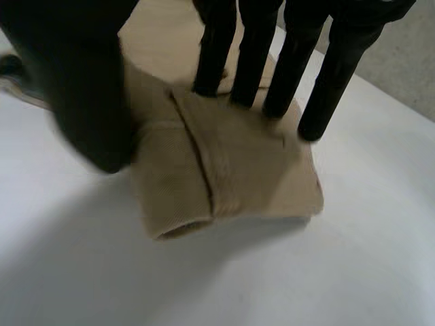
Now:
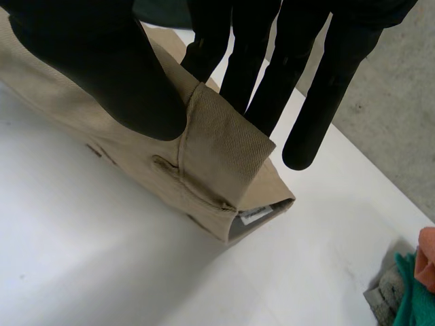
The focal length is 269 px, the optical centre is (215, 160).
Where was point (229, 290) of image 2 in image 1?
[357, 273]
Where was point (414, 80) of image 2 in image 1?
out of view
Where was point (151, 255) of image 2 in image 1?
[235, 255]
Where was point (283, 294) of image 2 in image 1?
[411, 257]
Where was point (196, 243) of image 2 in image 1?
[284, 218]
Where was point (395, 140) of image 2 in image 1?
[408, 60]
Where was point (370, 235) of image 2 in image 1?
[433, 163]
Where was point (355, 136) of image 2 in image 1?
[361, 68]
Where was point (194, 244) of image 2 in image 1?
[283, 220]
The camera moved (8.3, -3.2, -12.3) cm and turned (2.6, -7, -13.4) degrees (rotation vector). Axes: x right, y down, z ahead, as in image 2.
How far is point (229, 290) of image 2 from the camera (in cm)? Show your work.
In image 1: (357, 273)
Lens distortion: small
Without the rotation = (357, 273) rotated by (-2.6, 7, 13.4) degrees = (370, 333)
Parallax in x = 370 - 229 = 141 px
Pixels from centre = 370 - 215 = 155 px
Depth = (focal length × move right - pixels from centre × move ahead) / parallax = (269 × 8.3 - 155 × (-12.3)) / 141 = (2232.7 - (-1906.5)) / 141 = 4139.2 / 141 = 29.4 cm
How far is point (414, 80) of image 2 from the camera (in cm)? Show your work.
In image 1: out of view, so can't triangulate
Depth by eye ≈ 58.2 cm
